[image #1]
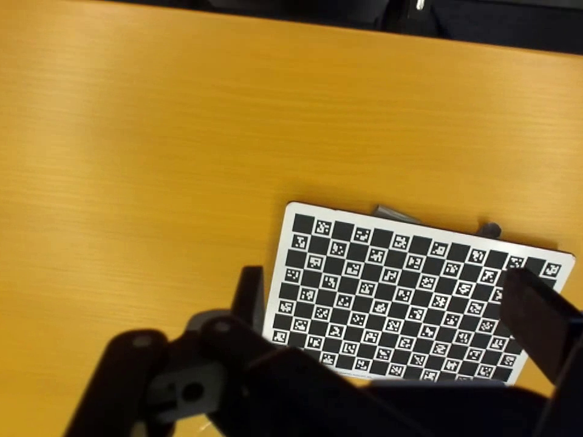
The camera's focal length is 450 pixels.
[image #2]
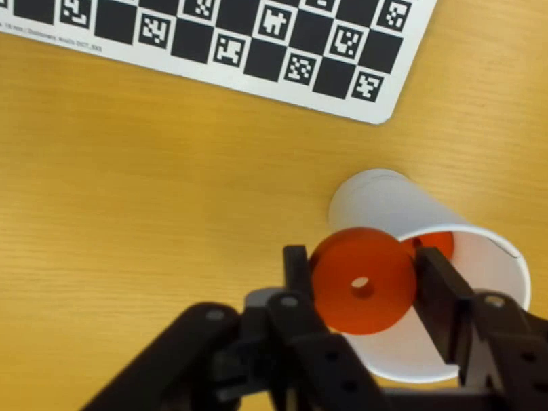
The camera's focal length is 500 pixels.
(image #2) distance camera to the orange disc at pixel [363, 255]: 0.161 m.
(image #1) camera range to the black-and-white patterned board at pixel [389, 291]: 0.471 m.
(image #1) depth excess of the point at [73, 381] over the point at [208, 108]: 0.112 m.
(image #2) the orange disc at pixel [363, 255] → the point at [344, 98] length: 0.148 m.
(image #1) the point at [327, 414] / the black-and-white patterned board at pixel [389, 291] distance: 0.406 m.
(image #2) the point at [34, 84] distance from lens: 0.275 m.
